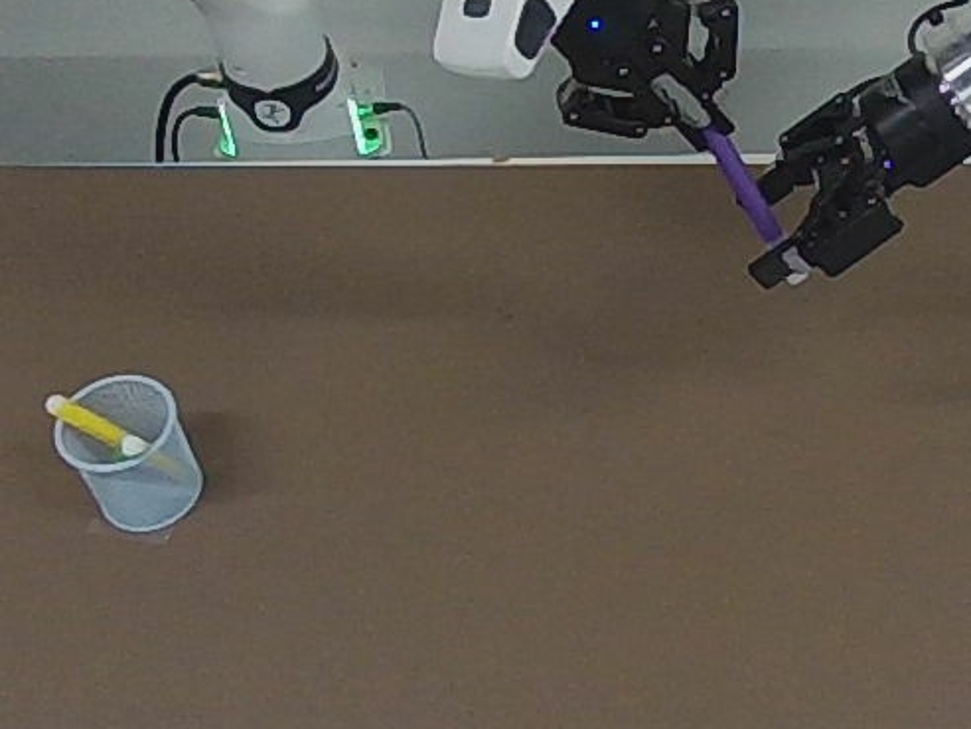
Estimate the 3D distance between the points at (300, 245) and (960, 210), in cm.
65.1
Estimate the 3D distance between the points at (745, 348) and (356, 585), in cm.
40.1
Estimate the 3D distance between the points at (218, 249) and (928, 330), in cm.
68.3
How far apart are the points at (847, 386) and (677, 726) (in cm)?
34.9
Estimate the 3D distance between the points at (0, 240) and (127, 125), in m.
0.85
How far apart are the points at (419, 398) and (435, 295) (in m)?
0.12
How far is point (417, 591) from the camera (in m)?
0.96
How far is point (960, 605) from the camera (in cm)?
96.6
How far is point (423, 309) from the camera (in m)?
1.13
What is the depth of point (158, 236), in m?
1.17
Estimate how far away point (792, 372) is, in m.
1.09
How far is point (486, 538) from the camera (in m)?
0.99
